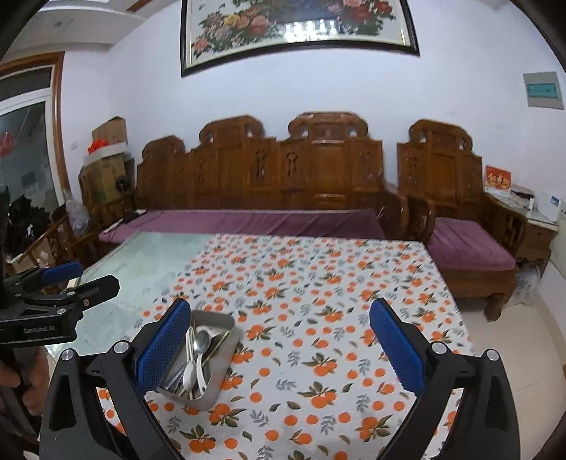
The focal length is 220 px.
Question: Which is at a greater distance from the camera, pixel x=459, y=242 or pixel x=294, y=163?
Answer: Pixel x=294, y=163.

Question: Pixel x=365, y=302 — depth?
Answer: 50.6 centimeters.

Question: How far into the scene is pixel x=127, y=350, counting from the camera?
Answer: 6.0 centimeters.

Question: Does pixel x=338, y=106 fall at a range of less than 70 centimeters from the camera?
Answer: No.

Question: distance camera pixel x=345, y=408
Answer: 27.0 centimeters.

